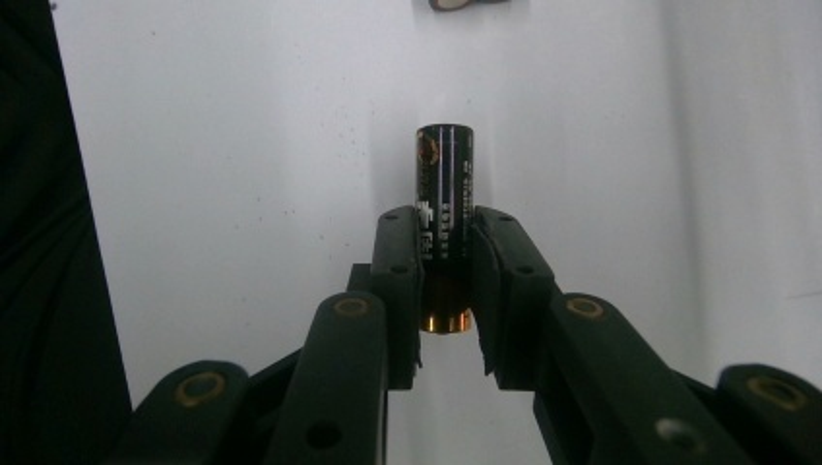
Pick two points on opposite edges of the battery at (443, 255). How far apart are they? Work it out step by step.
True size: about 4.9 cm
Edge pixels: (443, 124), (443, 332)
Size in pixels = 332 - 124 = 208 px
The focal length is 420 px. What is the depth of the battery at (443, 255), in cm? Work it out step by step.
Distance = focal length * true size / size in pixels = 420 * 4.9 / 208 = 9.9 cm
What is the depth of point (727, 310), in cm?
13.4
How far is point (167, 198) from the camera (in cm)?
13.0
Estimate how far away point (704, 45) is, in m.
0.129
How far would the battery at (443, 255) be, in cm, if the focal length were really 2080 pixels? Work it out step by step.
Distance = focal length * true size / size in pixels = 2080 * 4.9 / 208 = 49.0 cm
